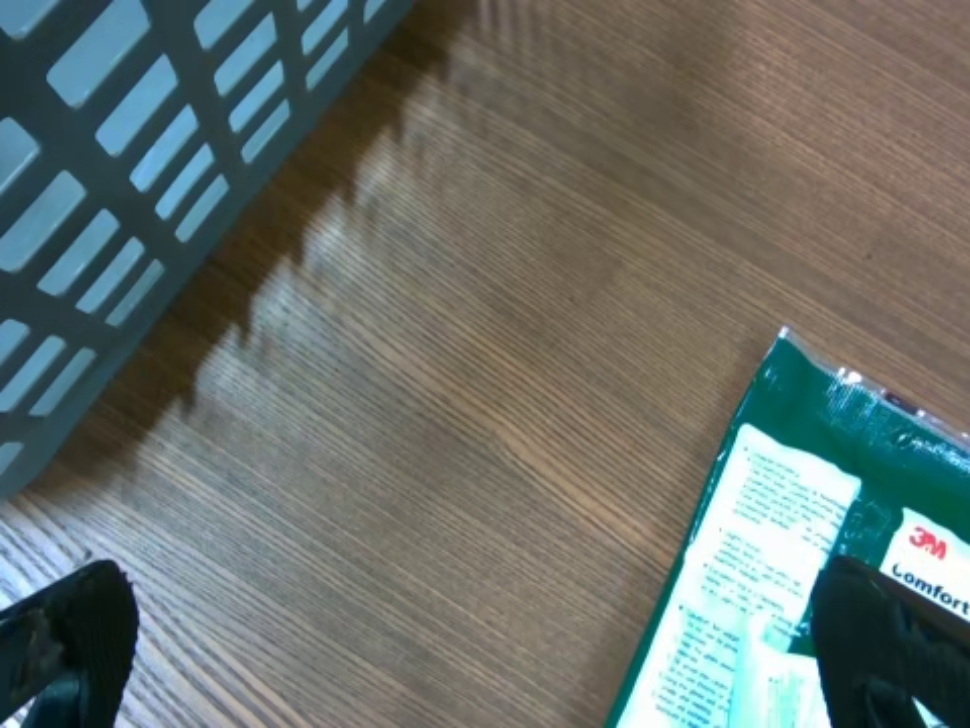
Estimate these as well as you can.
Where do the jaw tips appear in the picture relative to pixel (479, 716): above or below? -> In the picture, the jaw tips are above pixel (479, 716).
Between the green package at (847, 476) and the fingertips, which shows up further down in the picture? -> The fingertips are further down in the picture.
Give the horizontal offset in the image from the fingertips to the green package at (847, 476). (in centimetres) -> To line the gripper up with the green package at (847, 476), it needs to move 15.0 centimetres to the right.
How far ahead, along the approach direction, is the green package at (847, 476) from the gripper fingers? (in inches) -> In the pointing direction, the distance still to close between the jaws and the green package at (847, 476) is 5.8 inches.
